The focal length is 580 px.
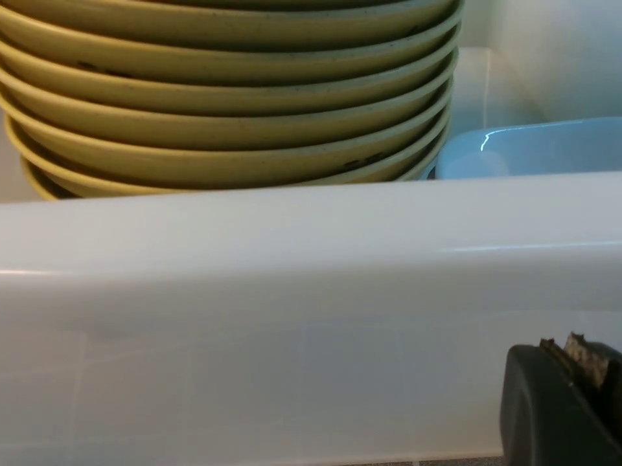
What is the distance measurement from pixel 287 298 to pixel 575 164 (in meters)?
0.21

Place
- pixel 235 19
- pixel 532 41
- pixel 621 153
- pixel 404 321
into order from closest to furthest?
pixel 404 321 < pixel 235 19 < pixel 621 153 < pixel 532 41

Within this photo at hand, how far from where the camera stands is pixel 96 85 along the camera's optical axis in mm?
196

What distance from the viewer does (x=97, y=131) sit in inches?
8.21

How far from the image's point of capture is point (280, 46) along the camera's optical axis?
0.19m

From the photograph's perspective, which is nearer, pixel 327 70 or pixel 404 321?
pixel 404 321

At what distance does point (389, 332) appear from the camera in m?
0.13

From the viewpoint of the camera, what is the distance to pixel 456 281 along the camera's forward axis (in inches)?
4.76

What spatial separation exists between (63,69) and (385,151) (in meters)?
0.12

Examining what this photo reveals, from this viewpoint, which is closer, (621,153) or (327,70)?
(327,70)

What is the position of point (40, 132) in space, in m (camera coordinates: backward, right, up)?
(-0.219, -0.098, 0.037)

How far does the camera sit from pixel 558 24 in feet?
1.47

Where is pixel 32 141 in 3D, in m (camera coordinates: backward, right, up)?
(-0.235, -0.109, 0.036)

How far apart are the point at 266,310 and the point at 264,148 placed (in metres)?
0.09

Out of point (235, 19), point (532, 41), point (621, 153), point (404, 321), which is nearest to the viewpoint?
point (404, 321)

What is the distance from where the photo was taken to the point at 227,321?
0.13 meters

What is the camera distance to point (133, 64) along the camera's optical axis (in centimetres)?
19.0

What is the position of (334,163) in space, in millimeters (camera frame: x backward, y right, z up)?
(-218, 9, 26)

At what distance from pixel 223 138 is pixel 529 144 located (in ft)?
0.52

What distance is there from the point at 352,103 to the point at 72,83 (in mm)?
95

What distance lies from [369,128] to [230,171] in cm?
5.4

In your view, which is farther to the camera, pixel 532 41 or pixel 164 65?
pixel 532 41

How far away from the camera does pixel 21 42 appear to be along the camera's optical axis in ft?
0.68
